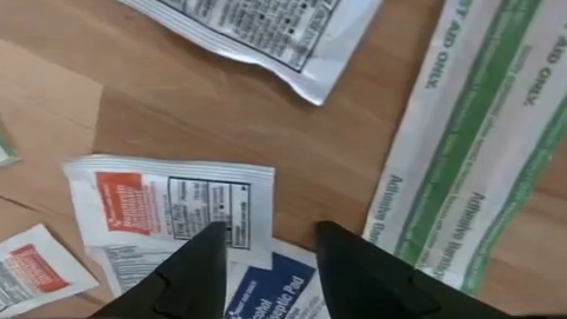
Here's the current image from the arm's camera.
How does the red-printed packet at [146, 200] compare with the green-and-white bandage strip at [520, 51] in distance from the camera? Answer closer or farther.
Farther.
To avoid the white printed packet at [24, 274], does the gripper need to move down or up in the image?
Up.
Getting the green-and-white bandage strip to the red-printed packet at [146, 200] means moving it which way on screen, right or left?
Left.
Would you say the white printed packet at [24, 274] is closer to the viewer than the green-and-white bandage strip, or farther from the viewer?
Farther.
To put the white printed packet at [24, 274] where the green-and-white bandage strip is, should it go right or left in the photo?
Right.
